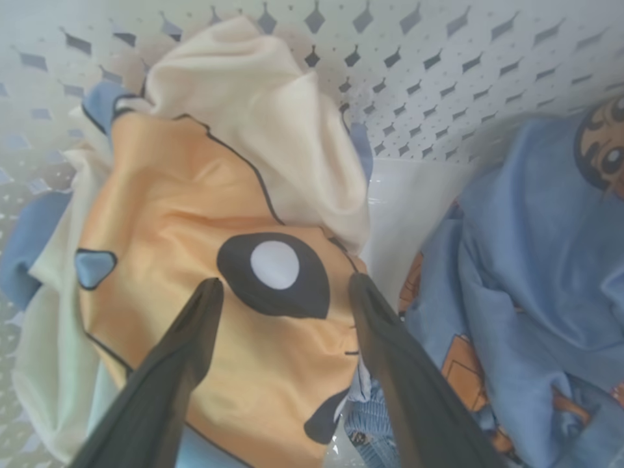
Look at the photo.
<question>Estimate the camera's range to the point at [615, 56].</question>
<answer>84 mm</answer>
<question>Estimate the camera's range to the point at [471, 391].</question>
<answer>104 mm</answer>
<question>Give the depth of the point at [576, 276] relative to the camera.</question>
<answer>94 mm</answer>
<question>Could you estimate how far the point at [472, 49] is from the camera?</question>
<answer>90 mm</answer>
<question>What is the distance between the camera and the point at [587, 315]?</question>
<answer>97 mm</answer>
<question>Would you say the point at [602, 96] is behind the point at [367, 116], depth-wise, from the camera's view? Reply YES or NO.</question>
<answer>NO</answer>
